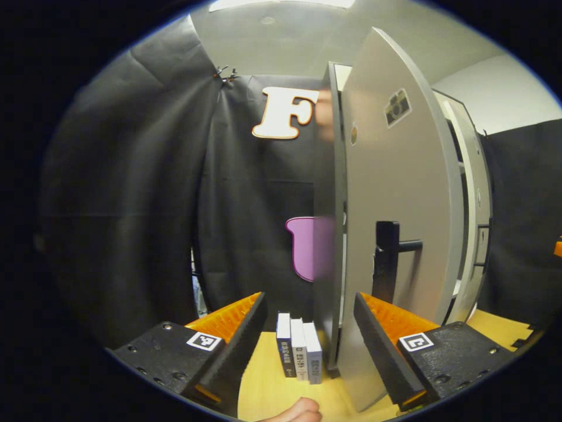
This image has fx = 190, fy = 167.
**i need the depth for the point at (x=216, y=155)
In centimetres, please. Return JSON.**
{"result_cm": 65.5}

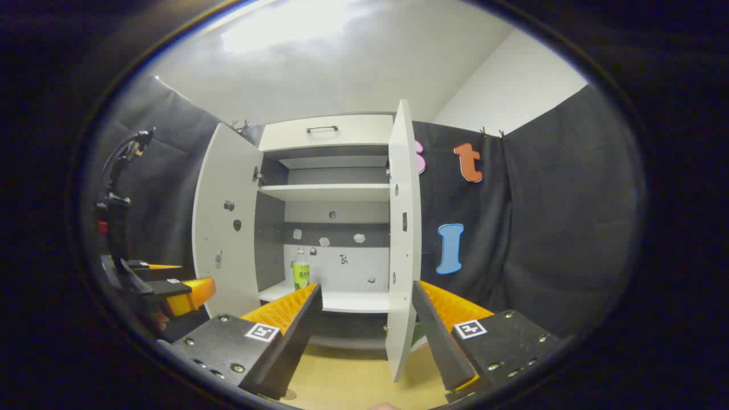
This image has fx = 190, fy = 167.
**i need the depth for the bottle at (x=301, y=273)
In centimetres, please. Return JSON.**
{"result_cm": 60.3}

